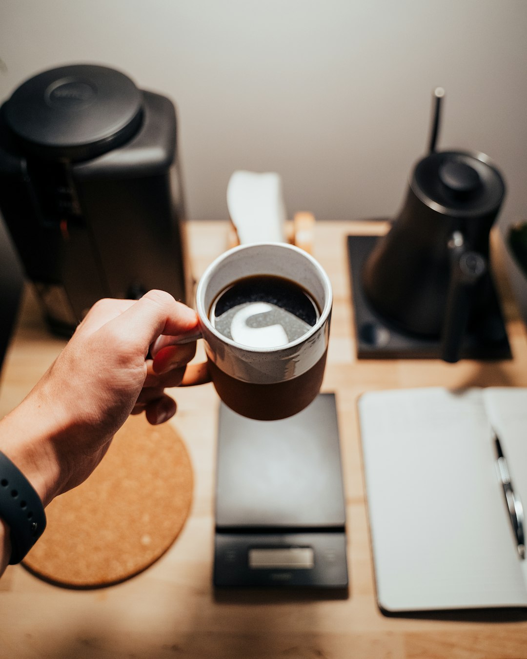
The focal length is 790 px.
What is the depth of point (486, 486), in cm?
70.2
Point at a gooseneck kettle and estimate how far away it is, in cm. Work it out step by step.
Position in the image: (437, 246)
Edge pixels: (415, 335), (443, 92)
Size in pixels = sqrt((443 - 415)^2 + (335 - 92)^2) = 245 px
Physical size ≈ 21.9 cm
Distance from the camera = focal length * physical size / size in pixels = 790 * 21.9 / 245 = 70.6 cm
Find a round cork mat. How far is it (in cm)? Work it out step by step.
Position in the image: (118, 510)
Edge pixels: (53, 582), (181, 441)
Size in pixels = sqrt((181 - 53)^2 + (582 - 441)^2) = 190 px
Physical size ≈ 16.6 cm
Distance from the camera = focal length * physical size / size in pixels = 790 * 16.6 / 190 = 69.0 cm
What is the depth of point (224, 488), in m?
0.700
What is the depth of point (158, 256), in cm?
71.3
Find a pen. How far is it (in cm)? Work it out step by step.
Position in the image: (511, 500)
Edge pixels: (495, 434), (524, 557)
Size in pixels = sqrt((524 - 495)^2 + (557 - 434)^2) = 126 px
Physical size ≈ 10.9 cm
Distance from the camera = focal length * physical size / size in pixels = 790 * 10.9 / 126 = 68.3 cm
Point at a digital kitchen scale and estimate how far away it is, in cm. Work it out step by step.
Position in the image: (280, 500)
Edge pixels: (278, 586), (282, 420)
Size in pixels = sqrt((282 - 278)^2 + (586 - 420)^2) = 166 px
Physical size ≈ 14.5 cm
Distance from the camera = focal length * physical size / size in pixels = 790 * 14.5 / 166 = 69.0 cm
